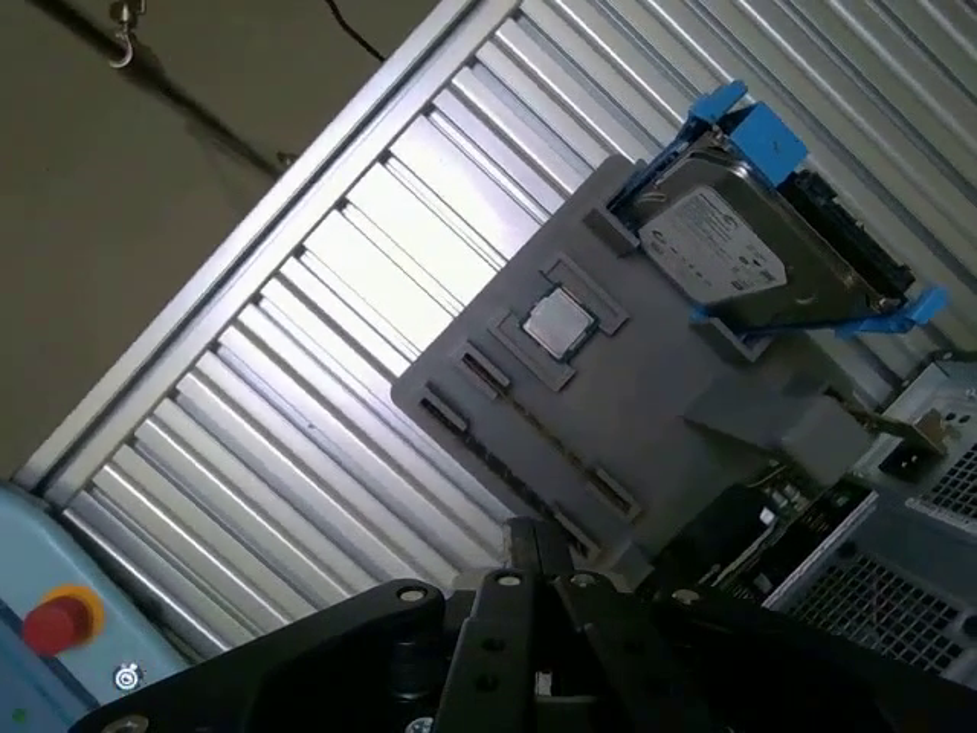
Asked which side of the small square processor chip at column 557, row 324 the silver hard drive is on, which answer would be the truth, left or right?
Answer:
right
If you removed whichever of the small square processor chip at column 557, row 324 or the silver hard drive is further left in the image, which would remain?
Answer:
the silver hard drive
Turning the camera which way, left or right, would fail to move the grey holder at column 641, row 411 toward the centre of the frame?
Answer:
left
